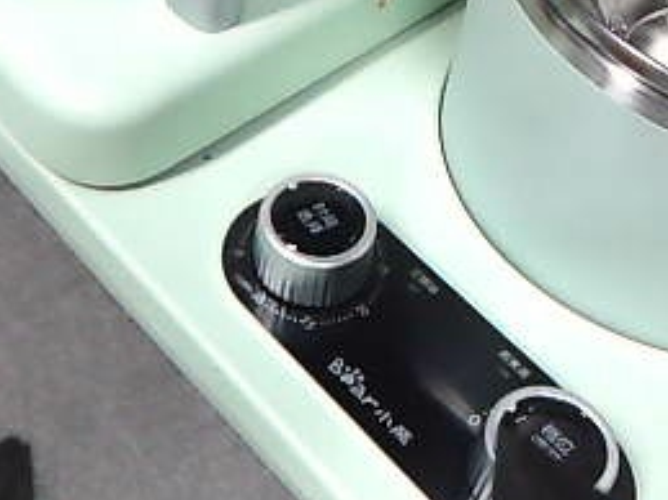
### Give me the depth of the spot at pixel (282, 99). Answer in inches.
14.4 in, roughly.

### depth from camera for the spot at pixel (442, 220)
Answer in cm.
35.2 cm, roughly.

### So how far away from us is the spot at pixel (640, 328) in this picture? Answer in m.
The camera is 0.328 m from the spot at pixel (640, 328).

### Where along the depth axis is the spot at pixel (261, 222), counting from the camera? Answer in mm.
The camera is 318 mm from the spot at pixel (261, 222).

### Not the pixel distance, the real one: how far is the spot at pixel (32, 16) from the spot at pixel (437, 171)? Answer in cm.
13.2 cm

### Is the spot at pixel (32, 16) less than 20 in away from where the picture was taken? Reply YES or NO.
YES

